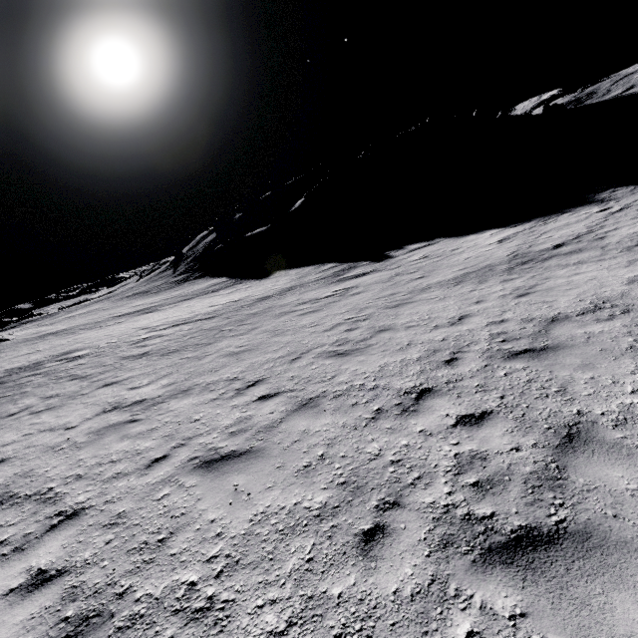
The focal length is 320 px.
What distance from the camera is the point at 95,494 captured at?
5121 mm

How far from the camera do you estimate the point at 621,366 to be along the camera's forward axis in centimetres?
506

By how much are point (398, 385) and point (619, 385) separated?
3238mm

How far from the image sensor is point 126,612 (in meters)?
3.16

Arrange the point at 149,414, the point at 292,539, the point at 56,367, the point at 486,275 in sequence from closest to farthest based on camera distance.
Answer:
the point at 292,539 → the point at 149,414 → the point at 486,275 → the point at 56,367

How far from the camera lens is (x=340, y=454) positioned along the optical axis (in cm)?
467

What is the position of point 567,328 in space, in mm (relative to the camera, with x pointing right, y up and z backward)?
(5232, -199, -6711)

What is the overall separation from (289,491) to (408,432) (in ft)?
6.26

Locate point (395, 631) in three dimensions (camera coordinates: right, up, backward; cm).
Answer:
(60, -247, -252)

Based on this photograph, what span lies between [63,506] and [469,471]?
19.9ft

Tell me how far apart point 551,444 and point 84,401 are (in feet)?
38.3

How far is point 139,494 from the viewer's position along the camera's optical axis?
4.86 m

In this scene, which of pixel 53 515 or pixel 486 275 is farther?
pixel 486 275

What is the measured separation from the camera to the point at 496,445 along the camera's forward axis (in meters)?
4.12

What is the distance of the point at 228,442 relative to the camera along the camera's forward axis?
5.66 metres

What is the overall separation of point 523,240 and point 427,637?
1754cm

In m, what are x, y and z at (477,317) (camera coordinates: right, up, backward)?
(4.27, 0.04, -8.62)

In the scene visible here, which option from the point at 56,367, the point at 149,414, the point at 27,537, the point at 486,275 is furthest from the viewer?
the point at 56,367

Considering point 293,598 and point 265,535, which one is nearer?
point 293,598

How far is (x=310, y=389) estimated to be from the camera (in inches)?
271

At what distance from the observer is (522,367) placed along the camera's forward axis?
18.7ft

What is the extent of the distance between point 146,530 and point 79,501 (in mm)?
1816

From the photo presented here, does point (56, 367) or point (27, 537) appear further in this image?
point (56, 367)
